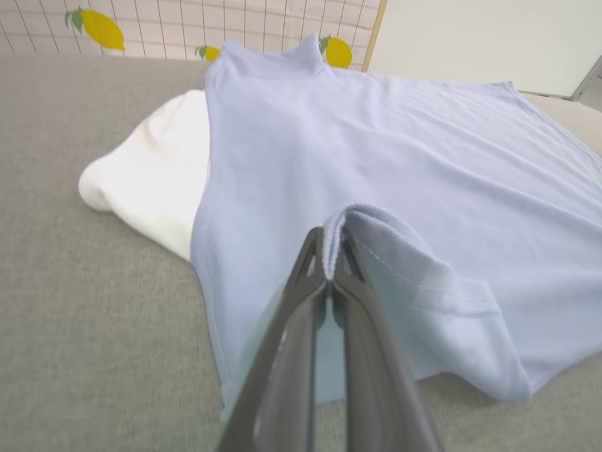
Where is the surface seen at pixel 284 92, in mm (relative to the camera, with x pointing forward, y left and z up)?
(322, 18, 144)

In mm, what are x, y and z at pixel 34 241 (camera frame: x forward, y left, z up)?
(178, 153, -9)

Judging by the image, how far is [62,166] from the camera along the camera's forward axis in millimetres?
214

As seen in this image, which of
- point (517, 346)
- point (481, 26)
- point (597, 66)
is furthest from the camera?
point (597, 66)

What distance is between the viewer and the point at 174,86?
30.3cm

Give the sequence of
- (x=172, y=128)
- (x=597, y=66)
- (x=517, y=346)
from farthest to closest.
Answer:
(x=597, y=66), (x=172, y=128), (x=517, y=346)

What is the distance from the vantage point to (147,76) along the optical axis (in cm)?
31.2

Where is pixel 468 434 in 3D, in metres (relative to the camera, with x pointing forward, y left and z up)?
(0.154, -0.087, -0.108)

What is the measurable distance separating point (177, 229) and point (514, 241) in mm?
246

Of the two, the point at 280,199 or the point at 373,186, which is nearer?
the point at 280,199

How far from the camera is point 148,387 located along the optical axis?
0.478 ft

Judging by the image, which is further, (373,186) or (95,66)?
(95,66)

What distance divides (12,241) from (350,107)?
0.965 ft

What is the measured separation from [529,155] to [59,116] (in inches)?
17.86

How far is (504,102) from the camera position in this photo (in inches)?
16.33

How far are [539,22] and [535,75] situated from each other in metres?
0.24

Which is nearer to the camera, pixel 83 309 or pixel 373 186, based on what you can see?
pixel 83 309

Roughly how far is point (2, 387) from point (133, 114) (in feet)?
0.69

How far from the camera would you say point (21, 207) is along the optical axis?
190mm

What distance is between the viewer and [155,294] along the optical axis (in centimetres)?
17.0

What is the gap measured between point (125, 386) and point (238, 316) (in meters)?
0.06

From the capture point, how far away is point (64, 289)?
0.16 metres

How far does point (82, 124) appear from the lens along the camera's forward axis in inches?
9.64
